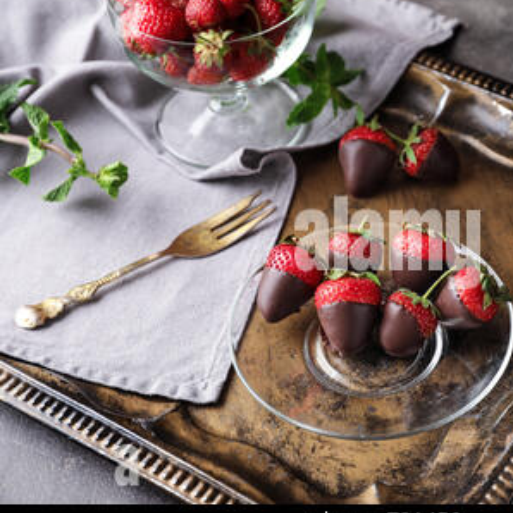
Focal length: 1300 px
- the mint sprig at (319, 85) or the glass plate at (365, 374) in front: The glass plate.
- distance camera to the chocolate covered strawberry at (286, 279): 63.1 cm.
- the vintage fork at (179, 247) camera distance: 69.5 cm.
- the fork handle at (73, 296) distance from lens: 67.0 cm.
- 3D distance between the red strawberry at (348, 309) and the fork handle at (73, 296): 15.5 cm.
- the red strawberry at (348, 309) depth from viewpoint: 61.3 cm.
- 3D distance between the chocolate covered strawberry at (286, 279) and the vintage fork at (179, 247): 9.1 cm.
